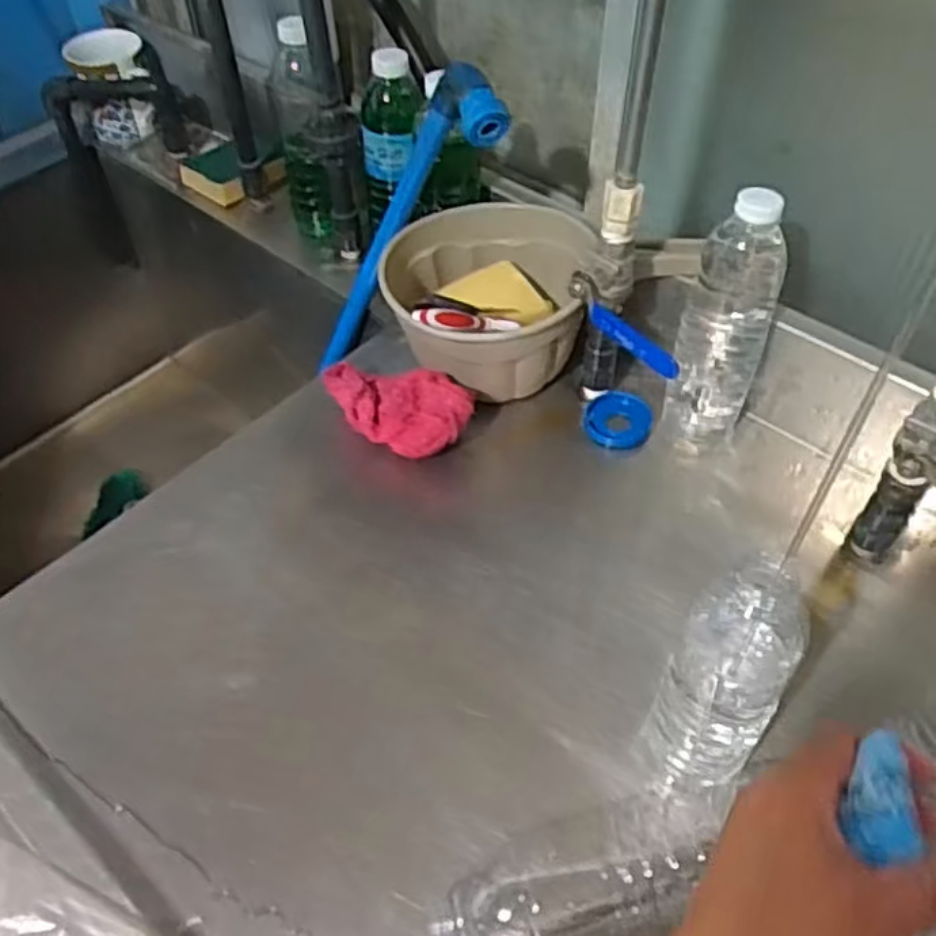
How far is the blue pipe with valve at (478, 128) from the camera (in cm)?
73.8
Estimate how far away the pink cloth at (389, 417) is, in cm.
70.5
